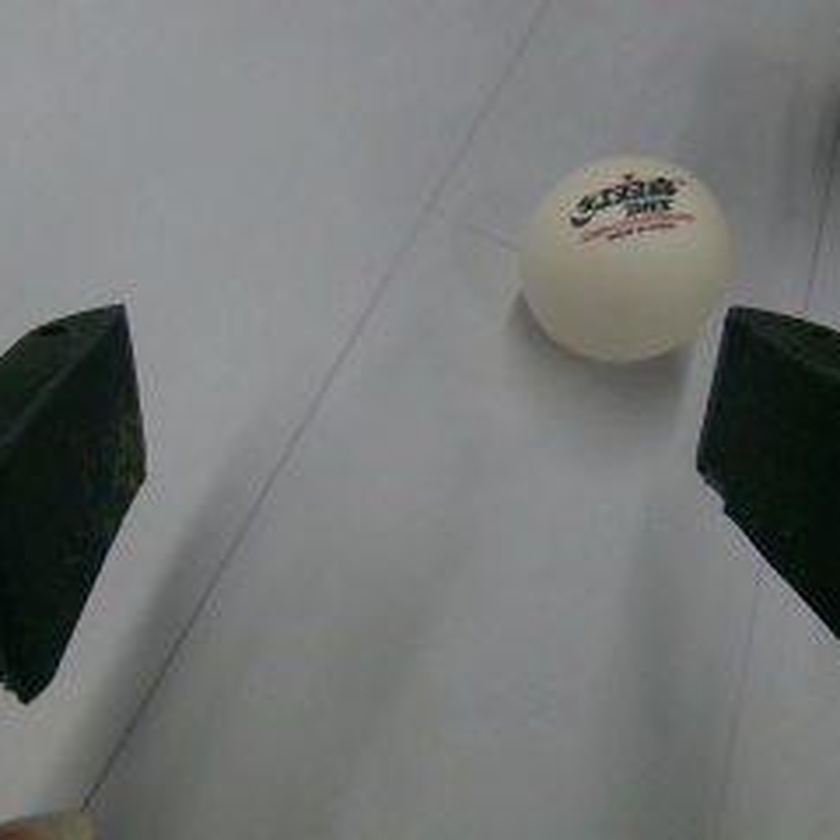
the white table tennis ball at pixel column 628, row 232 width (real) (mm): 36
